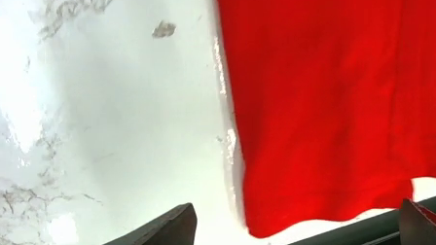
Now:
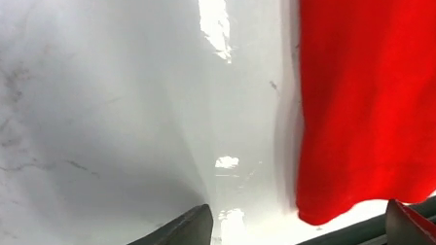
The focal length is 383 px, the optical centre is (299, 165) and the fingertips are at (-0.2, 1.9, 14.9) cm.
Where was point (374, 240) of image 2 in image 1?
out of view
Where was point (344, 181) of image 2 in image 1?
[280, 205]
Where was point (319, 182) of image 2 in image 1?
[261, 206]
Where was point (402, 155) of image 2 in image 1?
[327, 184]
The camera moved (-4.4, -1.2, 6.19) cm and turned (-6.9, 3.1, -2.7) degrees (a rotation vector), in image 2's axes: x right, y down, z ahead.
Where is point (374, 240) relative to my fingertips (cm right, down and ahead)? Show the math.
Same point in image 1: out of view, so can't triangulate
Estimated depth ≈ 21.8 cm
Right of the camera = (x − centre x) × depth ÷ focal length = (374 − 299) × 21.8 ÷ 383 = 4.3 cm
Down from the camera = (y − centre y) × depth ÷ focal length = (240 − 165) × 21.8 ÷ 383 = 4.3 cm
Offset = (right, down, depth) − fingertips = (4.3, 4.3, 21.8) − (-0.2, 1.9, 14.9) = (4.5, 2.4, 6.9) cm
Between the fingers? no
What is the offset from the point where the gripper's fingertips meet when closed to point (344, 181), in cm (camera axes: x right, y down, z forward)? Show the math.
Same point in image 1: (280, 205)
Lens distortion: small
Corrected for the turn = (280, 205) rotated by (6.9, -3.1, 2.7) degrees = (259, 157)
Shift in x = 259 − 344 = -85 px
Pixels from centre = 259 − 299 = -40 px
Depth = (focal length × move right − pixels from centre × move ahead) ÷ shift = (383 × (-4.4) − (-40) × 6.19) ÷ (-85) = (-1685.2 − (-247.6)) ÷ (-85) = -1437.6 ÷ (-85) = 16.9 cm
Right of the camera = (x − centre x) × depth ÷ focal length = (344 − 299) × 16.9 ÷ 383 = 2.0 cm
Down from the camera = (y − centre y) × depth ÷ focal length = (181 − 165) × 16.9 ÷ 383 = 0.7 cm
Offset = (right, down, depth) − fingertips = (2.0, 0.7, 16.9) − (-0.2, 1.9, 14.9) = (2.2, -1.2, 2.0) cm
Between the fingers? no
